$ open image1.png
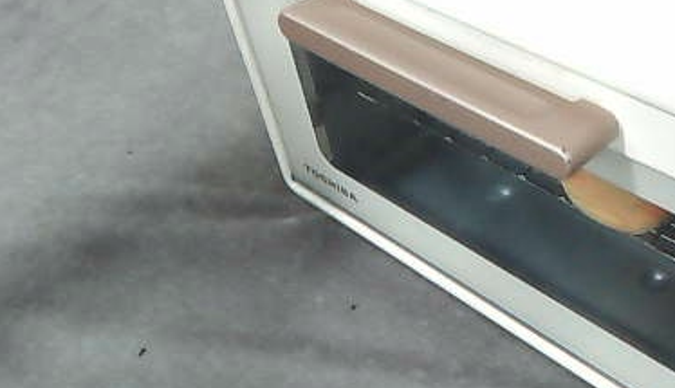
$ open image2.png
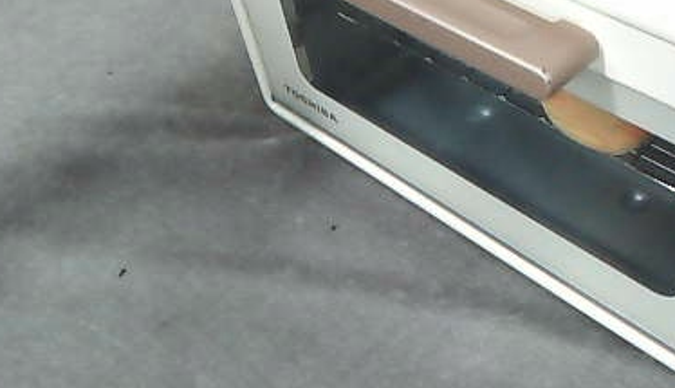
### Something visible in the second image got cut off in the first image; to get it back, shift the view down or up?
down

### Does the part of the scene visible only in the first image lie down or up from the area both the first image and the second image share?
up

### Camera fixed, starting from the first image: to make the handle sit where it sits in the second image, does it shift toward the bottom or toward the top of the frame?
toward the top

